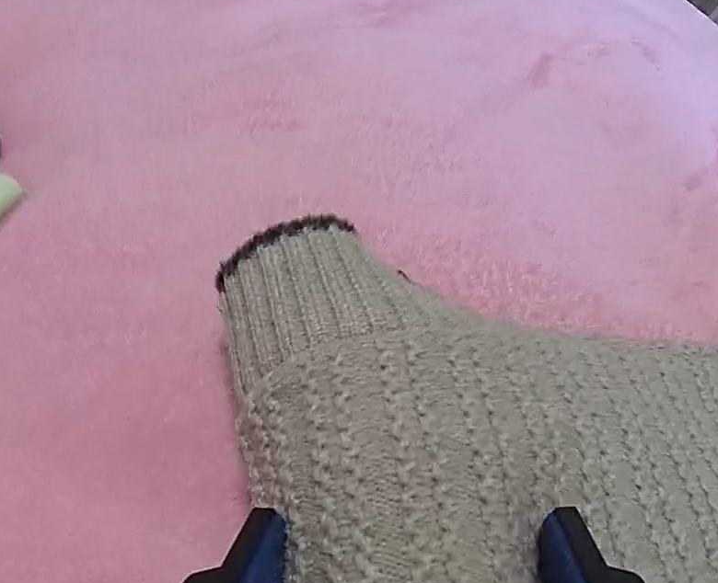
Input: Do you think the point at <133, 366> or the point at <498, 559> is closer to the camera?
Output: the point at <498, 559>
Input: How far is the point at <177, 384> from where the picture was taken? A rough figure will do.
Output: 188 millimeters
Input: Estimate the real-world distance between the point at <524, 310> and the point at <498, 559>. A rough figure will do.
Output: 137 millimeters
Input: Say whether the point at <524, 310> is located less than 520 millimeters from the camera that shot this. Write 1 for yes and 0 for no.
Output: 1
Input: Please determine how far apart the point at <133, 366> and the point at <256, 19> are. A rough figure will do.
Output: 306 millimeters
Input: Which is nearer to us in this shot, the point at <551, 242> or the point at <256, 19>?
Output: the point at <551, 242>
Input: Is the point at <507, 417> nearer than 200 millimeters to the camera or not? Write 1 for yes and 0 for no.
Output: 1
